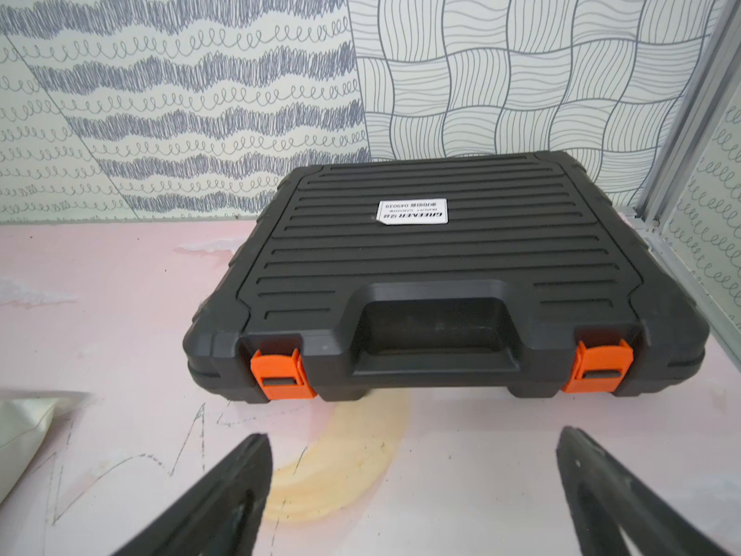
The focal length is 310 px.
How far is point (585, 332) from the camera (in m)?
0.204
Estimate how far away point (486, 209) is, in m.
0.308
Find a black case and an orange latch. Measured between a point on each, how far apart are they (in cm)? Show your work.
Black case: at (467, 302), depth ≈ 23.8 cm
Orange latch: at (602, 363), depth ≈ 20.6 cm
Gap across the image ≈ 9.1 cm
Depth gap = 23.8 - 20.6 = 3.2 cm
Straight-line distance = √(gap across the image² + depth gap²) = √(9.1² + 3.2²) = 9.6 cm
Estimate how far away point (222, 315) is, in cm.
22.7
